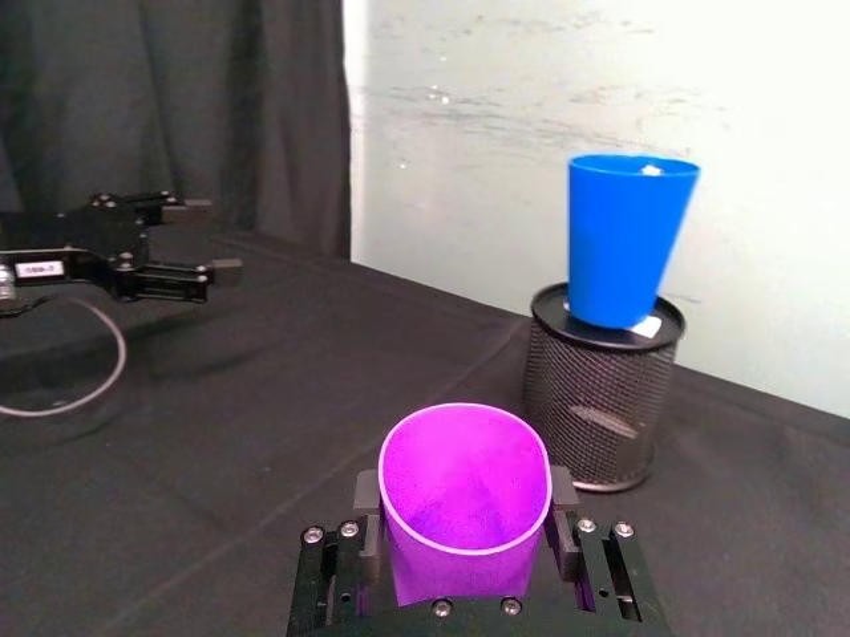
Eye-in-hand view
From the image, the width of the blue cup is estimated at fifty millimetres.
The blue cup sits two hundred thirty-seven millimetres from the camera.
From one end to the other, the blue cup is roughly ninety-four millimetres.
